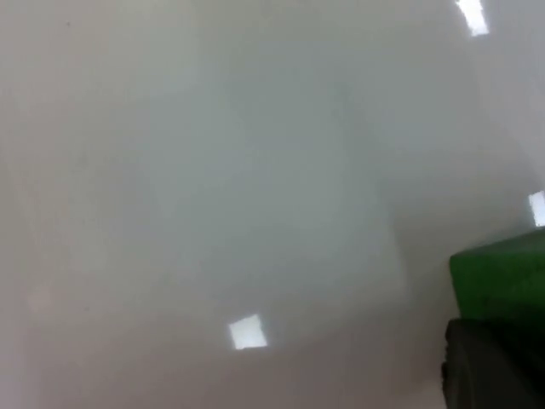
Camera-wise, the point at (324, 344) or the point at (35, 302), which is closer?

The point at (35, 302).

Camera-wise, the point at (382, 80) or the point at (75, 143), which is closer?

The point at (75, 143).

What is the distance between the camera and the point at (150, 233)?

4.5 in.

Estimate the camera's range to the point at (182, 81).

4.8 in.

